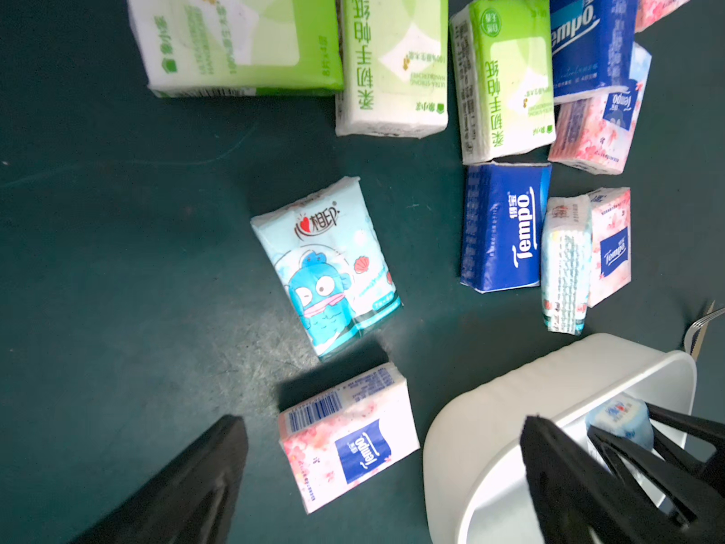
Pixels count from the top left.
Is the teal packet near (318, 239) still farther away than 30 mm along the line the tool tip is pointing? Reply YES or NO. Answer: YES
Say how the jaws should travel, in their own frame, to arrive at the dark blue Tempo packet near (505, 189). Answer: 69 mm to the right, 45 mm up, 112 mm forward
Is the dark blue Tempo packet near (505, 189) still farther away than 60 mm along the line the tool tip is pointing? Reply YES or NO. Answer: YES
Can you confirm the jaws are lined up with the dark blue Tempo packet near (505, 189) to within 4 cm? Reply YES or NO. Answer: NO
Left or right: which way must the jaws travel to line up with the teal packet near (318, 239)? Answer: left
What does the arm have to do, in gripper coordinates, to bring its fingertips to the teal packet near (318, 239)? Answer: 30 mm to the left, 36 mm up, 65 mm forward
